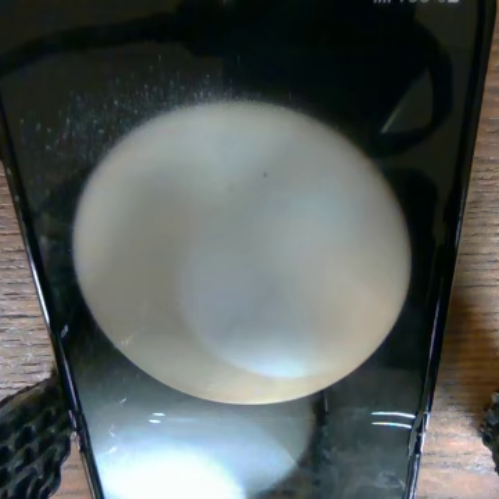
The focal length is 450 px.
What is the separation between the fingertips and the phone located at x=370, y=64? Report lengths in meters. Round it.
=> The gap from the gripper tips to the phone located at x=370, y=64 is around 0.07 m.
